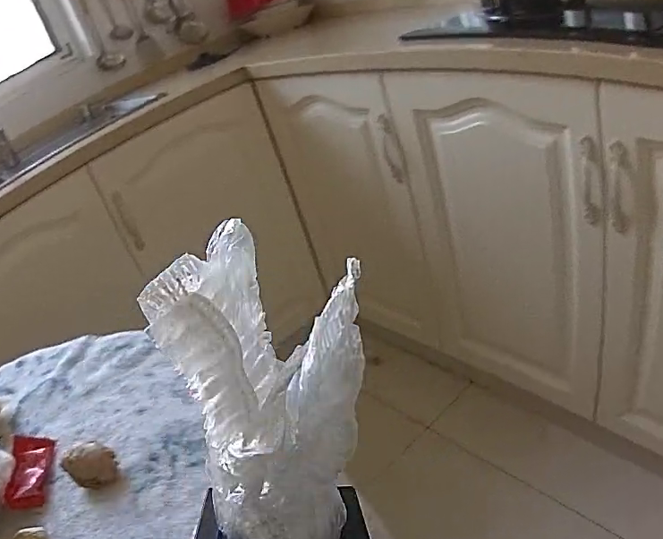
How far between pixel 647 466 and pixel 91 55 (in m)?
1.787

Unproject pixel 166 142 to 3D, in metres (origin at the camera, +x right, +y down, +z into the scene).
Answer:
(-0.343, -0.279, 1.129)

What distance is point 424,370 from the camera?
1354 millimetres

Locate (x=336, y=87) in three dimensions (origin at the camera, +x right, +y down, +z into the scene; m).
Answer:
(0.016, -0.357, 1.044)

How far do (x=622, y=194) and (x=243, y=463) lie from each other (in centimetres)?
77.7

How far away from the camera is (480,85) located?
0.805 meters

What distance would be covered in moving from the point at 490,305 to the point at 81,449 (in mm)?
882

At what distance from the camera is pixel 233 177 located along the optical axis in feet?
4.120

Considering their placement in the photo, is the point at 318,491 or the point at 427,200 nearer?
the point at 318,491

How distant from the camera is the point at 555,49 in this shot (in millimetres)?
677

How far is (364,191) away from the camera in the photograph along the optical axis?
1169 mm

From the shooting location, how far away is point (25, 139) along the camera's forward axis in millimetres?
1399

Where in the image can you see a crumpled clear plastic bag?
[270, 419]

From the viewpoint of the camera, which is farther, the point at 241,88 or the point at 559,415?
the point at 241,88

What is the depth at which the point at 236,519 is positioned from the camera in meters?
0.090

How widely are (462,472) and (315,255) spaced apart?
682 mm

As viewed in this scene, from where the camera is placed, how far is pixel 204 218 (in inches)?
48.42

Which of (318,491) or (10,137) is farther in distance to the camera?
(10,137)
